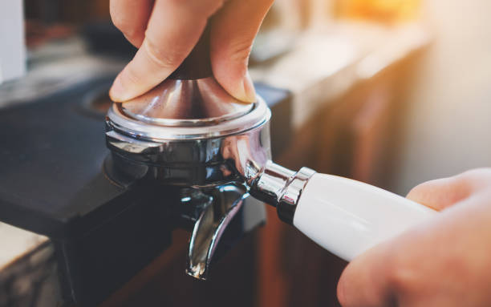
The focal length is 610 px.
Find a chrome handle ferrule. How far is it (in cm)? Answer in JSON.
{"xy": [281, 188], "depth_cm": 26.4}
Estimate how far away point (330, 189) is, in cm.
24.9
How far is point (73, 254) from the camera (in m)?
0.248
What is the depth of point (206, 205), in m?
0.292
